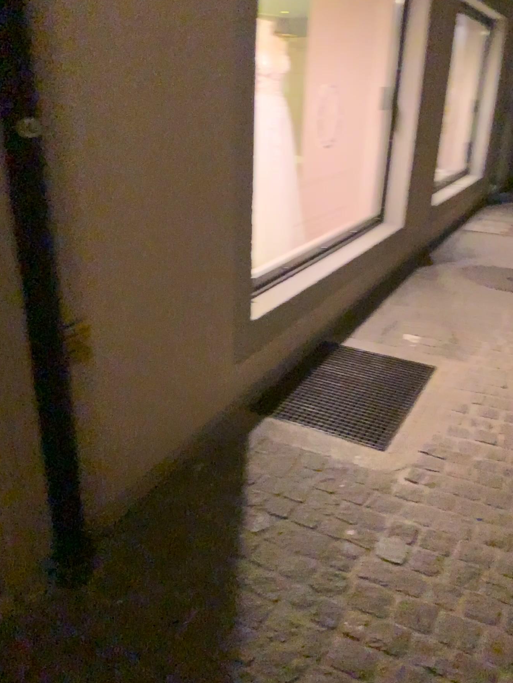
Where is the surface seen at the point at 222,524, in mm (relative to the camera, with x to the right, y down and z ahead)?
(-110, 606, 2030)

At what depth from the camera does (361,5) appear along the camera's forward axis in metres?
4.16

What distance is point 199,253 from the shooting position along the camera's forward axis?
2.29m

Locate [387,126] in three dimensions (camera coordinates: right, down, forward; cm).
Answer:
(96, -157, 444)

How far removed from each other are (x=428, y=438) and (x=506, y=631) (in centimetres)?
98

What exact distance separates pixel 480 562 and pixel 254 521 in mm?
716

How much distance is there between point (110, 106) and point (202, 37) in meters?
0.55

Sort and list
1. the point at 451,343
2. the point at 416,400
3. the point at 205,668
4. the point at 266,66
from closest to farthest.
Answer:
1. the point at 205,668
2. the point at 416,400
3. the point at 451,343
4. the point at 266,66

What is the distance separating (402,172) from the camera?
4643 mm

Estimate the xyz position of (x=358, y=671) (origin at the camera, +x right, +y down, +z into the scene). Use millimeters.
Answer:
(256, 828, 1543)

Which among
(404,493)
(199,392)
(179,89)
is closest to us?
(179,89)

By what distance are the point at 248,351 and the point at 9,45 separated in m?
1.84

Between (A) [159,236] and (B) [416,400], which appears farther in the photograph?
(B) [416,400]

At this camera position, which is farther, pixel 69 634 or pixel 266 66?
pixel 266 66

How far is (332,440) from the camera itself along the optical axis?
2.53 meters

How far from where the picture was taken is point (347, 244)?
4097 mm

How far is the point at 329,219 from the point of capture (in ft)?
13.7

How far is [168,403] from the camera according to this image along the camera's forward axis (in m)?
2.28

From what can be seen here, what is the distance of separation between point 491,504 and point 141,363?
1.31 metres

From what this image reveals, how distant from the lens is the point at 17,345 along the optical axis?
4.79 ft

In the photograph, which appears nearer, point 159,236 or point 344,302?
point 159,236

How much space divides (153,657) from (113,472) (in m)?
0.65

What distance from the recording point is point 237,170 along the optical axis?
2410 mm
